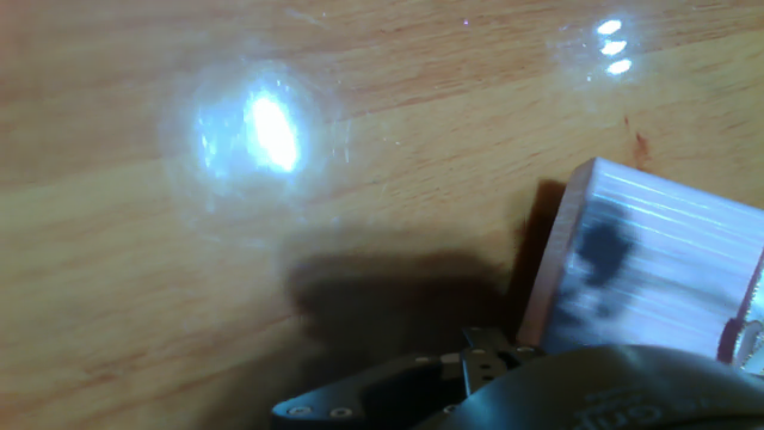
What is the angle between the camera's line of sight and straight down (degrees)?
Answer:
10
